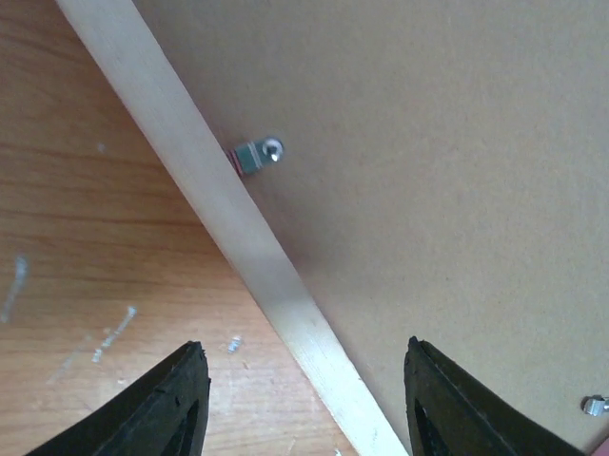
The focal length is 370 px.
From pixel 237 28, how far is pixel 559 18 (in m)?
0.133

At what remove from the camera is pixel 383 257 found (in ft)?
0.464

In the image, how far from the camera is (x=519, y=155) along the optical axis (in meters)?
0.156

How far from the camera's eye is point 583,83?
0.529 feet

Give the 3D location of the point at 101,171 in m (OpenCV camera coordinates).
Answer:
(-0.058, -0.017, 0.107)

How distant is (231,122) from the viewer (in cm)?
11.8

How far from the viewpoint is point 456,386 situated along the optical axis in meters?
0.067

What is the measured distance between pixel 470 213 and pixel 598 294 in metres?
0.094

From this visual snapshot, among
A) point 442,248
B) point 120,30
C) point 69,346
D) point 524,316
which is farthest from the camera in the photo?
point 524,316

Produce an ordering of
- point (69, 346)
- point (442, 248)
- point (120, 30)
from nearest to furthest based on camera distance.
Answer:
1. point (120, 30)
2. point (69, 346)
3. point (442, 248)

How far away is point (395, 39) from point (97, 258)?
0.123 metres

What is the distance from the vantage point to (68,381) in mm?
112

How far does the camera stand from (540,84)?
0.505 feet

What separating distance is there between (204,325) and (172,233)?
3.2 cm

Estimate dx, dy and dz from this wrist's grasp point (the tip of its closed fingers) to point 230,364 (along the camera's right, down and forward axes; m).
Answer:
(-0.026, 0.012, 0.033)

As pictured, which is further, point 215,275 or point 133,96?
point 215,275

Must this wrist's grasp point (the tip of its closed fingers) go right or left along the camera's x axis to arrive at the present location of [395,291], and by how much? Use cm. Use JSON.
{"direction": "right", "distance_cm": 3.5}

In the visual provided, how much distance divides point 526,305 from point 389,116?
11.0 centimetres

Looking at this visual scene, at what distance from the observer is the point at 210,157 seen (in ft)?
0.328

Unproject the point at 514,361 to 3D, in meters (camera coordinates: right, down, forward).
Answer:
(0.099, 0.062, 0.171)

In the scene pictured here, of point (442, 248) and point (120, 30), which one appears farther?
point (442, 248)

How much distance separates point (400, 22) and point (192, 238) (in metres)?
0.104

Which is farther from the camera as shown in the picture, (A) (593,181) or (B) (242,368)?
(A) (593,181)

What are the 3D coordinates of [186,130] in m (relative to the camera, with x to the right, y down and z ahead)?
(-0.030, -0.026, 0.097)

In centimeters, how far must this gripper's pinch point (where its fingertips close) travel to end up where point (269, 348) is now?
3.9

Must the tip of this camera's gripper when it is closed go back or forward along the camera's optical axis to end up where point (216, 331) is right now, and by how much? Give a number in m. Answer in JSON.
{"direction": "forward", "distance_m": 0.030}

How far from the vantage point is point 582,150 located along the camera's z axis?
0.167 metres
